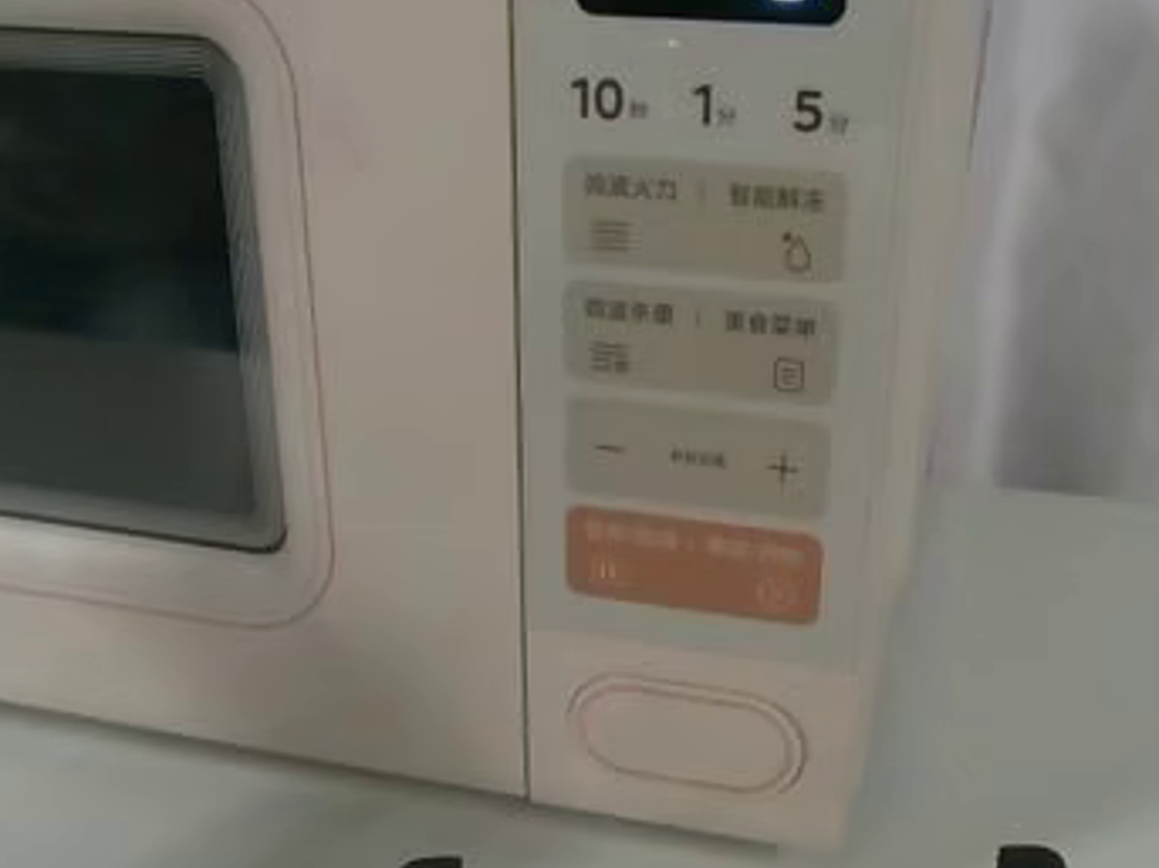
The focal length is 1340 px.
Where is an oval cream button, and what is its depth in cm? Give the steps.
Pixel: (684, 737)
Edge pixels: (568, 714), (802, 753)
Size in the image = sqrt((802 - 568)^2 + (753 - 714)^2) = 237 px
Physical size ≈ 5.7 cm
Depth = focal length * physical size / size in the image = 1340 * 5.7 / 237 = 32.2 cm
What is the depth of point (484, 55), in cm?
26.6
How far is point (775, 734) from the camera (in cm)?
31.3
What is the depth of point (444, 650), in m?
0.327
